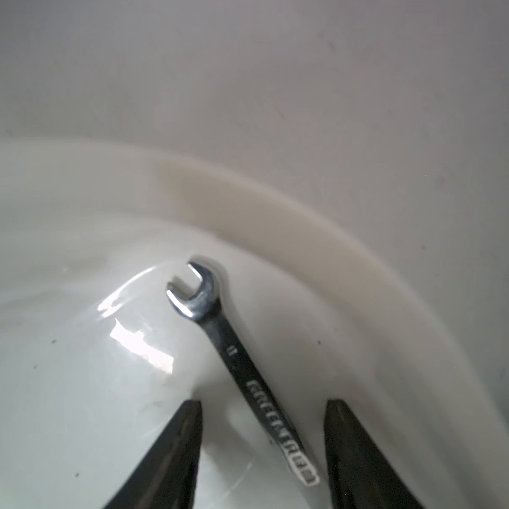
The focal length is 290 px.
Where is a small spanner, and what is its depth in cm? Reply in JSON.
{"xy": [198, 306], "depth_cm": 8.7}
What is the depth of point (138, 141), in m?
0.083
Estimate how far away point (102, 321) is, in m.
0.089
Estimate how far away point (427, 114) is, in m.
0.085
